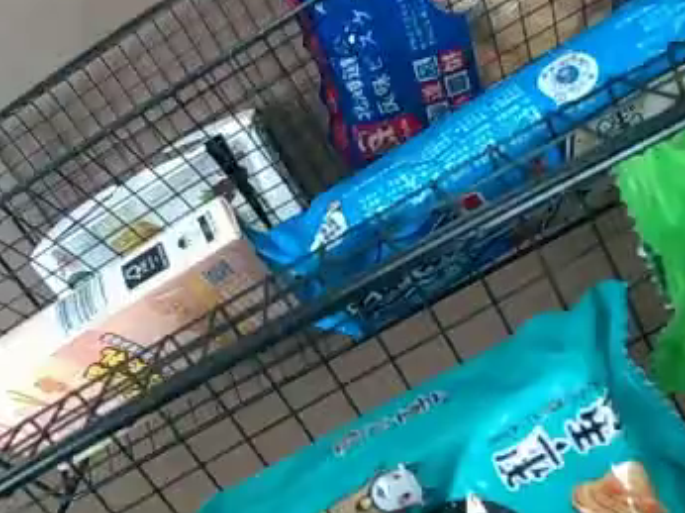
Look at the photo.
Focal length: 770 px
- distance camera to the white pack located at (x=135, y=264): 0.32 metres.
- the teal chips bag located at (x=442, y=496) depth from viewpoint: 0.14 metres.
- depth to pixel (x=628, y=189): 0.13 metres.
